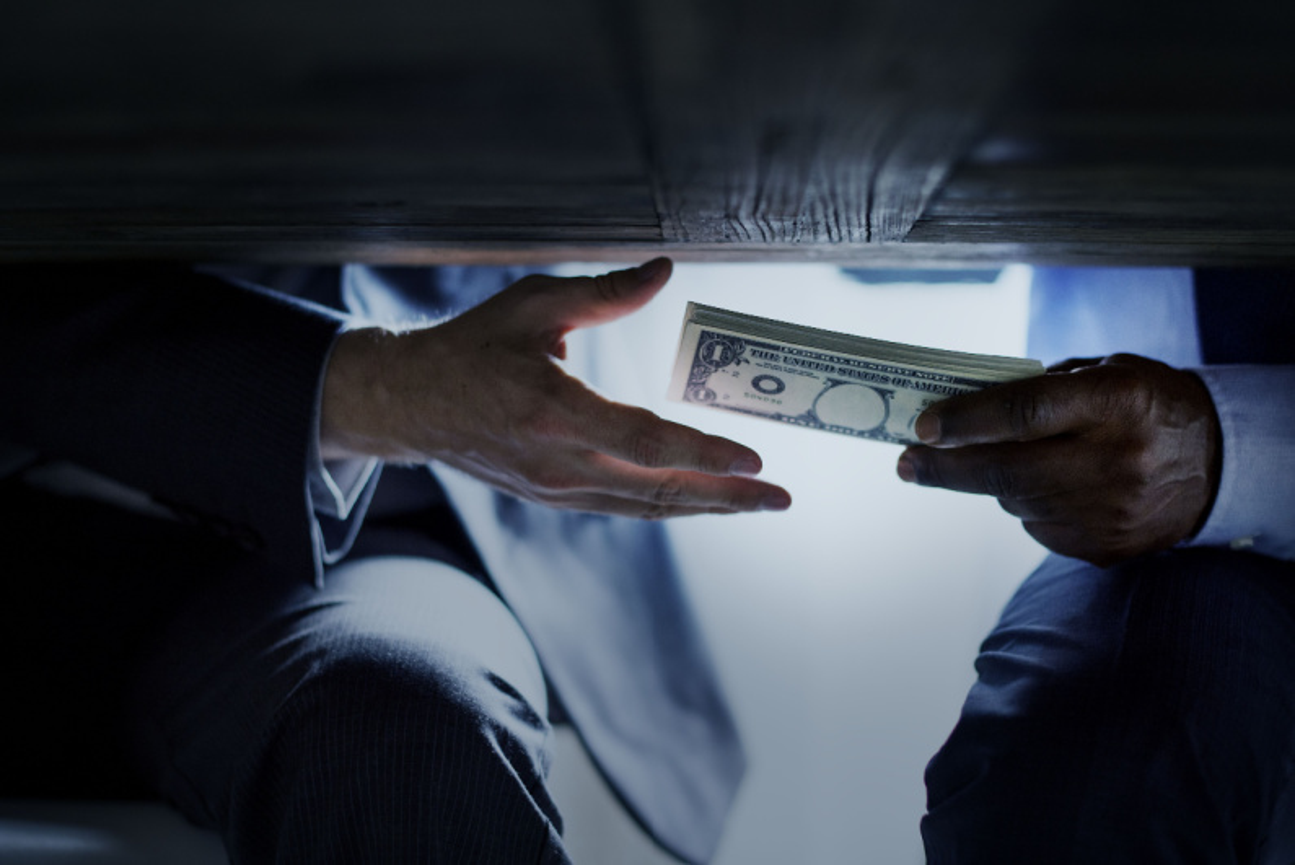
The dollar bill at (821,375) and the spot at pixel (673,610): which one is nearer to the camera?
The dollar bill at (821,375)
Has the spot at pixel (168,43) got more than 20 centimeters of space between it and the camera? Yes or no?
Yes
Can you tell how far the spot at pixel (896,33) is from the camera? Use centimeters.
28.7 centimeters
